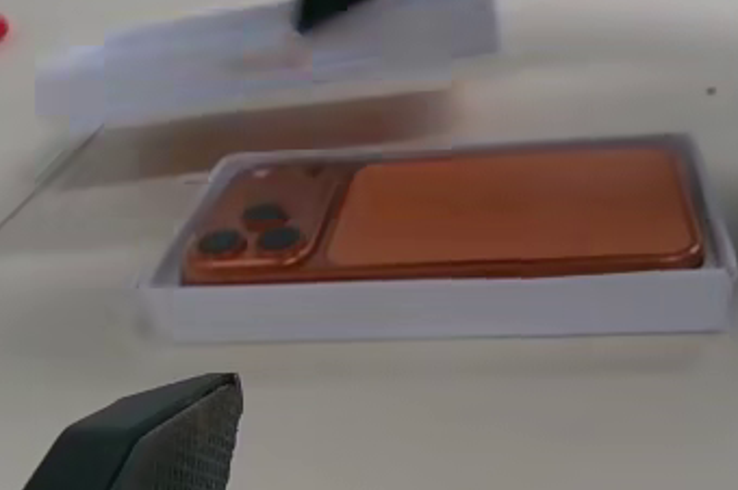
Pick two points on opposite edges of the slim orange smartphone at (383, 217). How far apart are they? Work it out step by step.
True size ≈ 15.6 cm
Endpoints: (198, 225), (692, 205)
Size in pixels = √((692 - 198)² + (225 - 205)²) = 494 px
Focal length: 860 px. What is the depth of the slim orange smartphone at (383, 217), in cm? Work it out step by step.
Distance = focal length × true size / size in pixels = 860 × 15.6 / 494 = 27.2 cm
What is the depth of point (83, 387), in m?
0.250
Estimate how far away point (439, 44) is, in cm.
32.3
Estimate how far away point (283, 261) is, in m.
0.254
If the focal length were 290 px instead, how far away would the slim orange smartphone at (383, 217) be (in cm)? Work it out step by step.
Distance = focal length × true size / size in pixels = 290 × 15.6 / 494 = 9.2 cm
